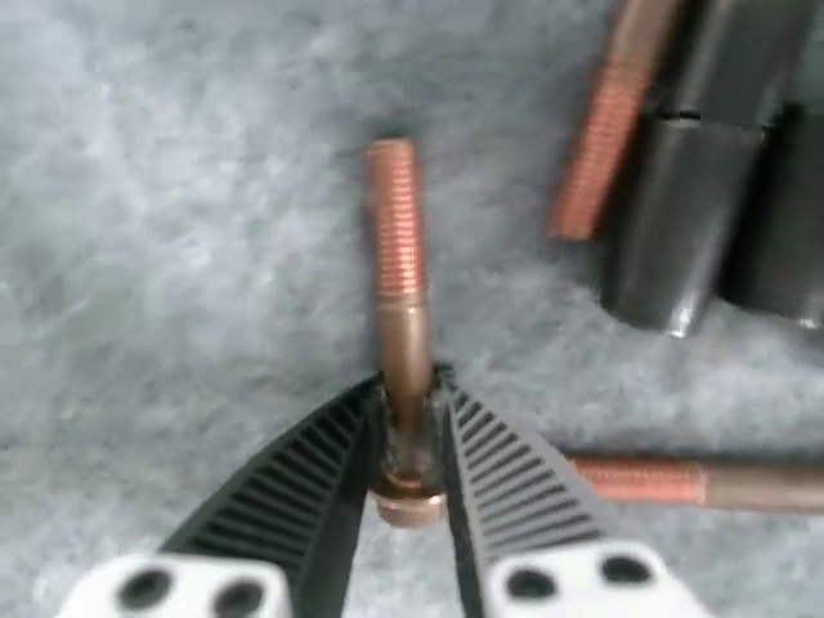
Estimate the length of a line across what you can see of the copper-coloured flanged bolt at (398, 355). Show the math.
Physical size ≈ 8.0 cm
Edge pixels: (382, 139), (411, 527)
Apparent size = √((411 - 382)² + (527 - 139)²) = 389 px
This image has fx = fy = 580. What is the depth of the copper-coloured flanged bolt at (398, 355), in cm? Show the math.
Depth = focal length × physical size / apparent size = 580 × 8.0 / 389 = 11.9 cm
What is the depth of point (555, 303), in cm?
12.4
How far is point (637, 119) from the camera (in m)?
0.11
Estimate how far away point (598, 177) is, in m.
0.11
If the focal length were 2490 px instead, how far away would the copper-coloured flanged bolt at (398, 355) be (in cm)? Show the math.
Depth = focal length × physical size / apparent size = 2490 × 8.0 / 389 = 51.2 cm
